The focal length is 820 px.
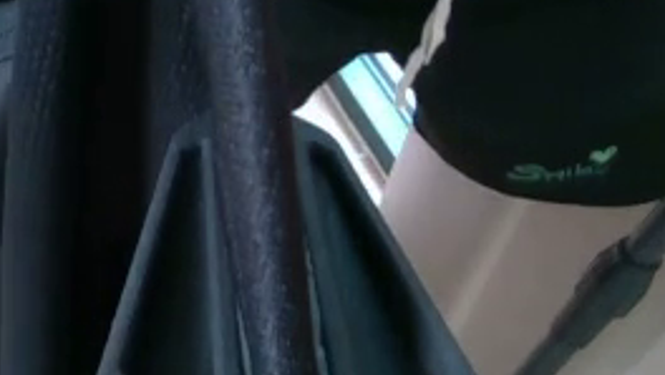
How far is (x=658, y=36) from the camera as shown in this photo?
26.79 inches

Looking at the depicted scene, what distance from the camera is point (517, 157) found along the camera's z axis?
77.0 cm

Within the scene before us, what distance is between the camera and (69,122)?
0.14 meters

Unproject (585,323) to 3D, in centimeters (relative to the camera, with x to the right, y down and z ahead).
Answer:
(16.5, 9.1, 57.9)

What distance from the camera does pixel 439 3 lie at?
0.70m

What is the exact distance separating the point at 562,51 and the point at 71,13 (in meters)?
0.62

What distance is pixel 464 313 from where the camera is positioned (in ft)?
3.84

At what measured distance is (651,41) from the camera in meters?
0.68

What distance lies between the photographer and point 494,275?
3.602 feet

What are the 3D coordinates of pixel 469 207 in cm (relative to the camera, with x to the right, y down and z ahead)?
(17.1, 2.6, 109.0)

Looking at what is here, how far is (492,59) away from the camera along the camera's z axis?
70.8 cm

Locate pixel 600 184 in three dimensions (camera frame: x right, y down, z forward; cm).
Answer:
(23.7, -0.3, 78.4)

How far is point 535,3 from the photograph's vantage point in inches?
26.53
